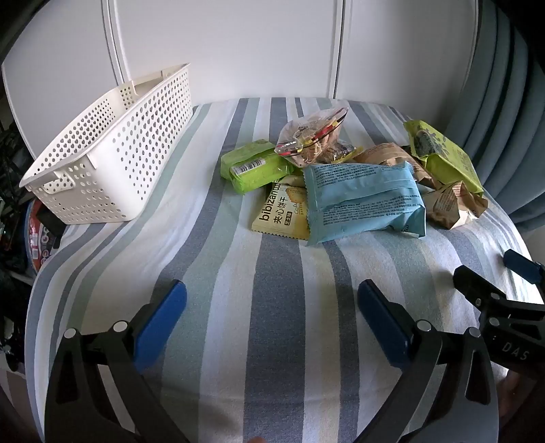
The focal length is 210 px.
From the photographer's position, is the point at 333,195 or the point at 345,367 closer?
the point at 345,367

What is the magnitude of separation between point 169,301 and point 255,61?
42.6cm

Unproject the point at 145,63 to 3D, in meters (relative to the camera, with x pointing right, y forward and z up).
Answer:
(-0.255, 0.276, 0.323)

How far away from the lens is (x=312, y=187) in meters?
0.17

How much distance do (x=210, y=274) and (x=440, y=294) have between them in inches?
7.19

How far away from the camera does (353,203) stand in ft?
0.50

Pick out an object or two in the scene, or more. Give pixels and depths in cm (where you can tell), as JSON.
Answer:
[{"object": "yellow biscuit pack", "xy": [281, 213], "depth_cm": 18.9}, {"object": "light blue pack", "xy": [364, 201], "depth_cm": 15.0}, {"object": "green seaweed pack", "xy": [446, 157]}, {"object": "small green pack", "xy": [255, 167], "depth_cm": 19.7}, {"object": "empty white perforated basket", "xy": [112, 150], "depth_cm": 14.0}]

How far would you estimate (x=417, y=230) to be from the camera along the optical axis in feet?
0.48

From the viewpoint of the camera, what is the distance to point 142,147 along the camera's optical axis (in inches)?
7.64

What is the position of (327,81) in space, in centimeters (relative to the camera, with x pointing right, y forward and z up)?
(12.4, 36.9, 30.7)

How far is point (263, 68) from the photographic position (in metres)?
0.34

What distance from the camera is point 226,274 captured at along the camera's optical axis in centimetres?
14.4

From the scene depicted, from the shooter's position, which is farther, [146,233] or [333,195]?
[146,233]

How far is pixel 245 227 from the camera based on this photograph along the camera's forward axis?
18.8 centimetres

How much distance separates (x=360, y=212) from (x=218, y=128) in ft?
0.87

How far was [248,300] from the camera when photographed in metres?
0.13

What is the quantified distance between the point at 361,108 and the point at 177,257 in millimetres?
443

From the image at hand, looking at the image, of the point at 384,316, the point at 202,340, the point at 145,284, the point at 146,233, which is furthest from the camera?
the point at 146,233
